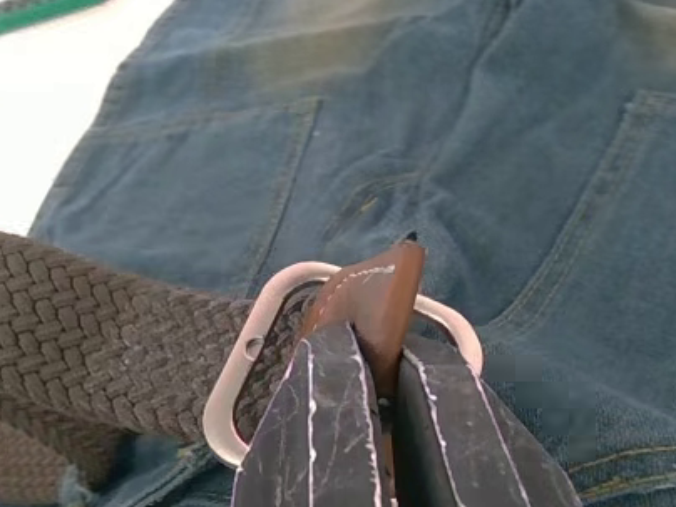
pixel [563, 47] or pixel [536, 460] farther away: Pixel [563, 47].
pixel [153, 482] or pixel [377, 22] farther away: Pixel [377, 22].
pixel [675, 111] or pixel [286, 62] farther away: Pixel [286, 62].
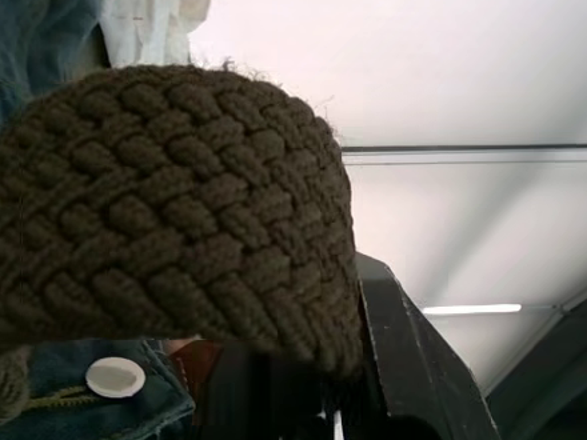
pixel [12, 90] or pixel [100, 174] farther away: Pixel [12, 90].
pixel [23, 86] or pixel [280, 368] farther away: Pixel [23, 86].
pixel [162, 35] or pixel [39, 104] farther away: Pixel [162, 35].
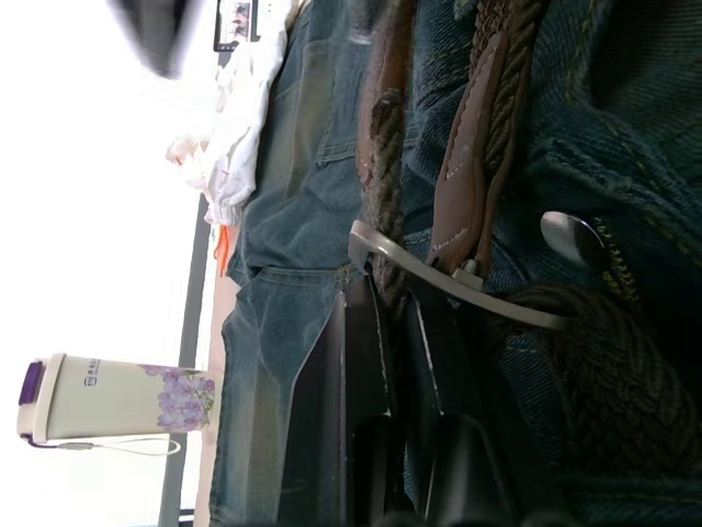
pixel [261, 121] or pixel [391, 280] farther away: Pixel [261, 121].
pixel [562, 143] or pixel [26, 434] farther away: Pixel [26, 434].
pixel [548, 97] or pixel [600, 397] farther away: Pixel [548, 97].
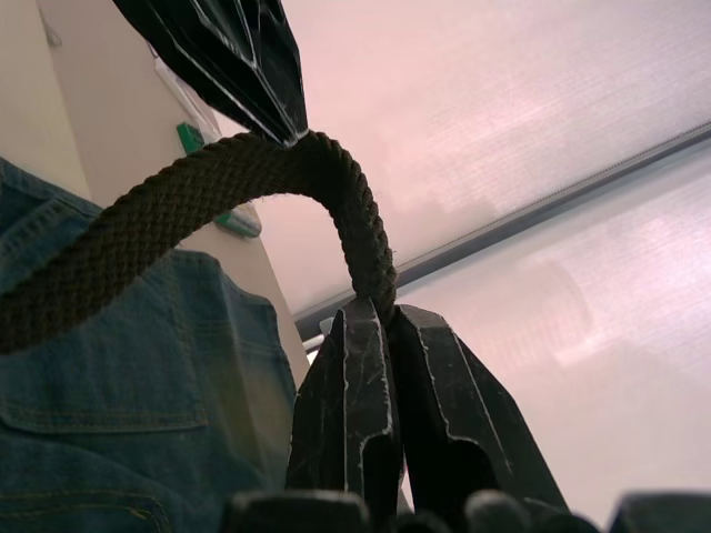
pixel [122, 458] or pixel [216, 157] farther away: Pixel [122, 458].
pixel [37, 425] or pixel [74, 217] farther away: Pixel [74, 217].
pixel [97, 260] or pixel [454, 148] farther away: Pixel [454, 148].
